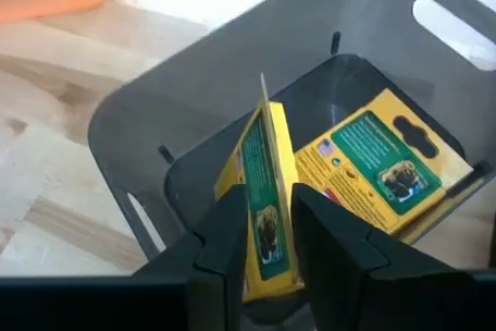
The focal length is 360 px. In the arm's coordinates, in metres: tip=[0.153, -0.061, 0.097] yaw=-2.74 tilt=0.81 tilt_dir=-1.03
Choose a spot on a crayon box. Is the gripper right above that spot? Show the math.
Crayon box: at (267, 201)
Spot straight below the gripper: (276, 205)
Gap right in the picture ≈ -0.004 m
Gap up in the picture ≈ 0.004 m
Picture right, in the arm's axes = (cos(yaw), sin(yaw)) = (cos(-2.74), sin(-2.74)) = (-0.920, -0.391)
Picture up, in the arm's axes = (-sin(yaw), cos(yaw)) = (0.391, -0.920)
Move = gap right × picture right + gap up × picture up = -0.004 × (-0.920, -0.391) + 0.004 × (0.391, -0.920) = (0.005, -0.002) m
Target = tip + move = (0.153, -0.061) + (0.005, -0.002) = (0.158, -0.063) m
Distance to move = √(0.005² + (-0.002)²) = 0.005 m
Lined up (within 0.02 m)? 0.005 < 0.02, so yes
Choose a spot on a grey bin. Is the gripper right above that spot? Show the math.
Grey bin: at (211, 127)
Spot straight below the gripper: (276, 205)
Gap right in the picture ≈ -0.047 m
Gap up in the picture ≈ 0.082 m
Picture right, in the arm's axes = (cos(yaw), sin(yaw)) = (cos(-2.74), sin(-2.74)) = (-0.920, -0.391)
Picture up, in the arm's axes = (-sin(yaw), cos(yaw)) = (0.391, -0.920)
Move = gap right × picture right + gap up × picture up = -0.047 × (-0.920, -0.391) + 0.082 × (0.391, -0.920) = (0.075, -0.057) m
Target = tip + move = (0.153, -0.061) + (0.075, -0.057) = (0.228, -0.118) m
Distance to move = √(0.075² + (-0.057)²) = 0.094 m
Lined up (within 0.02 m)? 0.094 ≥ 0.02, so no
